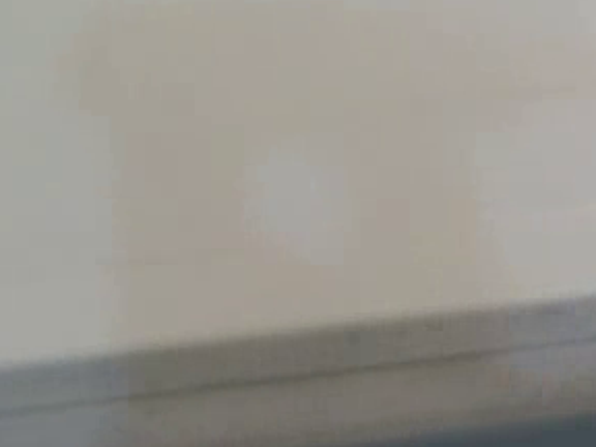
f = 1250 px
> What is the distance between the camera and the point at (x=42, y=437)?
26.0 centimetres
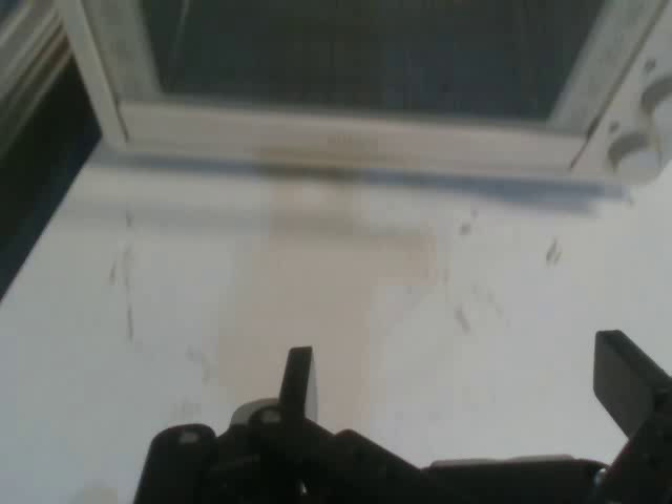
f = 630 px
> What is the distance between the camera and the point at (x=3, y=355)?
48.9 centimetres
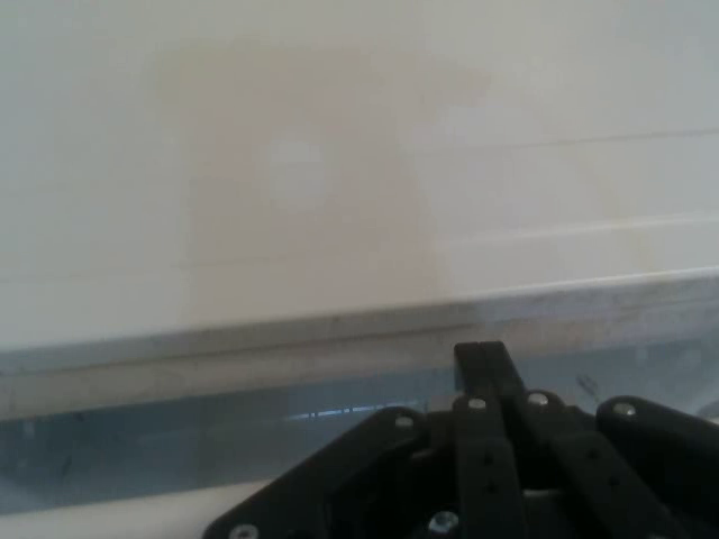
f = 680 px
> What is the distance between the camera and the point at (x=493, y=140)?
23.6 centimetres
